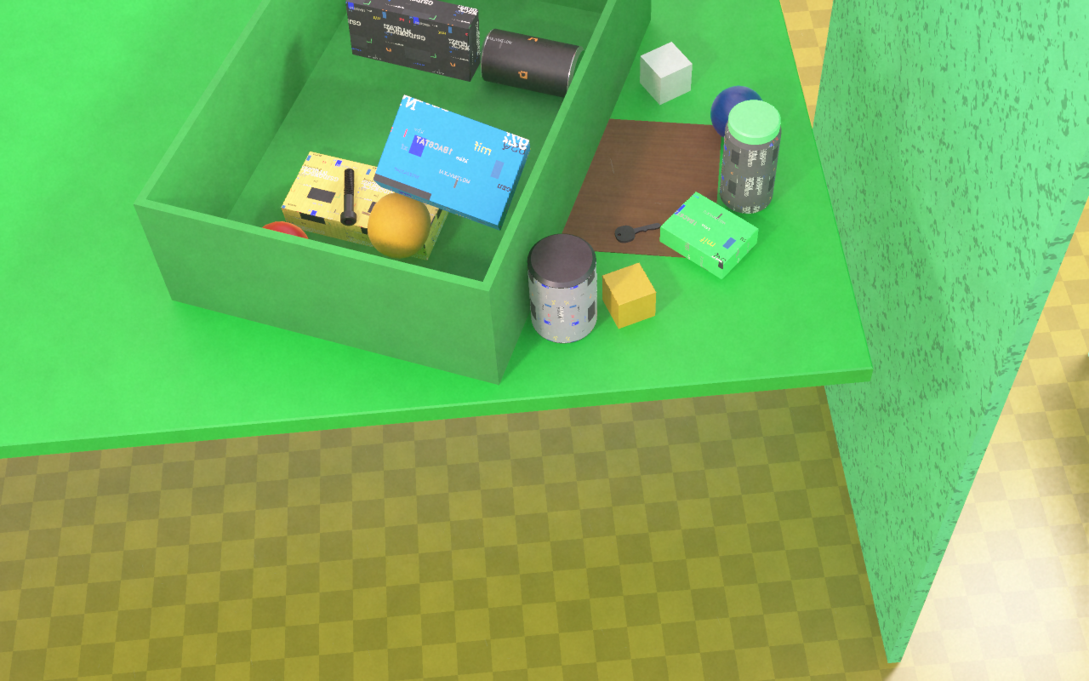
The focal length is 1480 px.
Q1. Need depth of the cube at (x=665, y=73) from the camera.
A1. 1.82 meters

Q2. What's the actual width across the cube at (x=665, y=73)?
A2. 0.07 meters

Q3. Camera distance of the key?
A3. 1.73 meters

